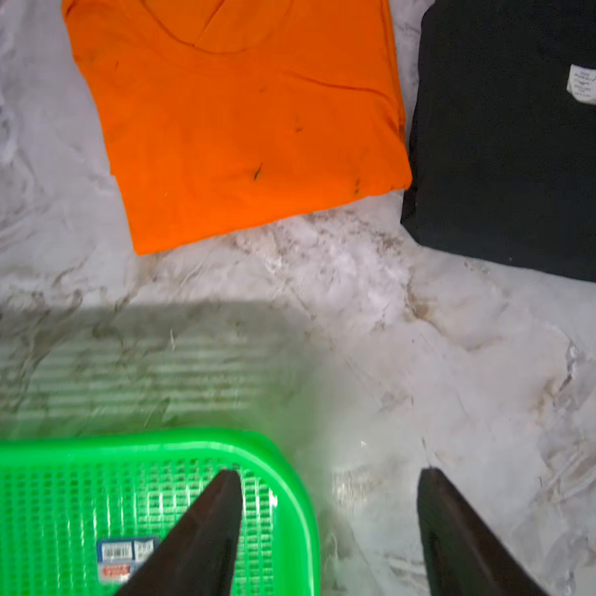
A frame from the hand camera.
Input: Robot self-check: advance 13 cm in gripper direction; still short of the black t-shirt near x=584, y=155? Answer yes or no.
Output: Yes
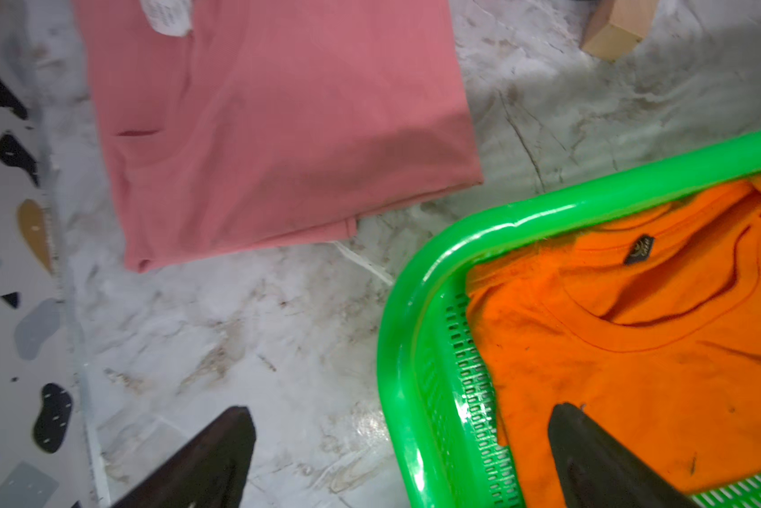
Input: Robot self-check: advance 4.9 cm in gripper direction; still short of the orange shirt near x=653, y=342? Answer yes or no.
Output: Yes
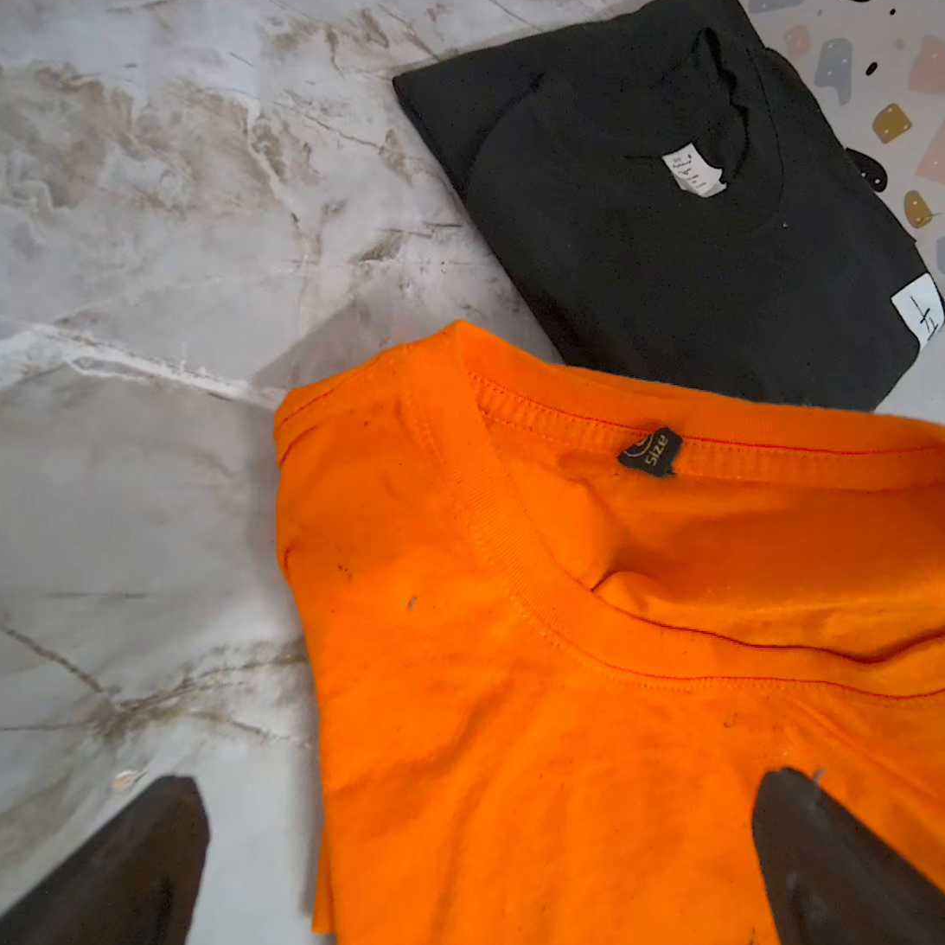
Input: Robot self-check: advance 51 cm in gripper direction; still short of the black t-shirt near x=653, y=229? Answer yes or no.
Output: No
